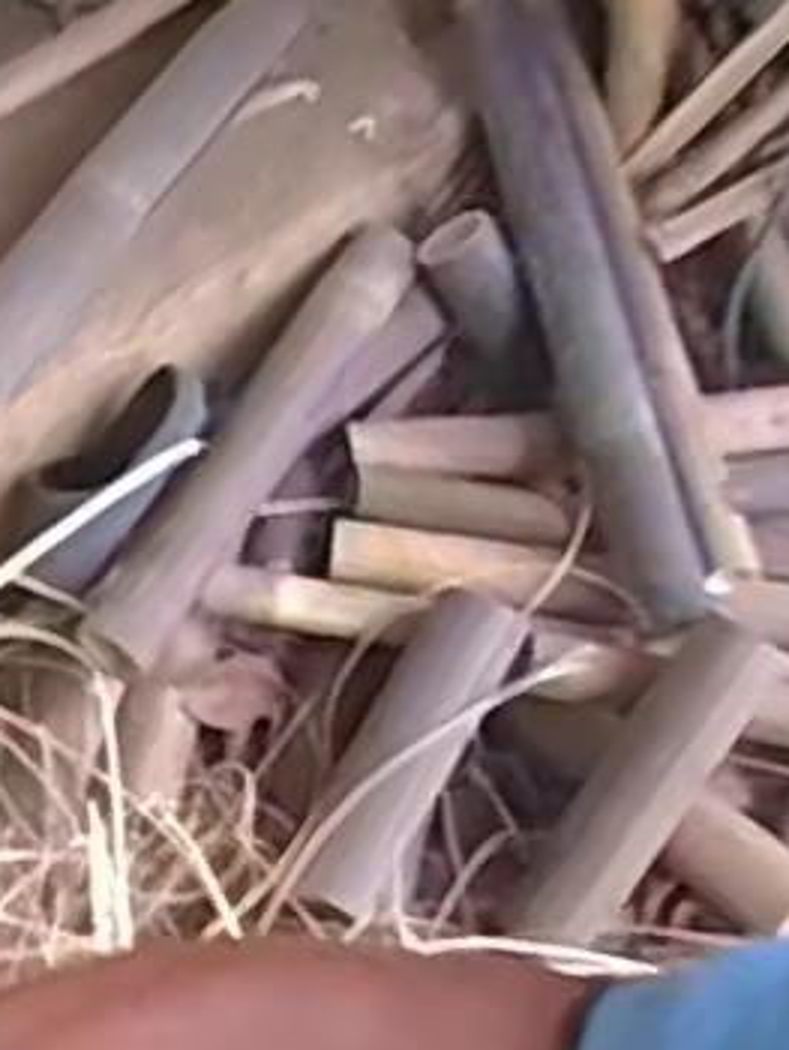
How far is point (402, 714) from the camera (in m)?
1.589
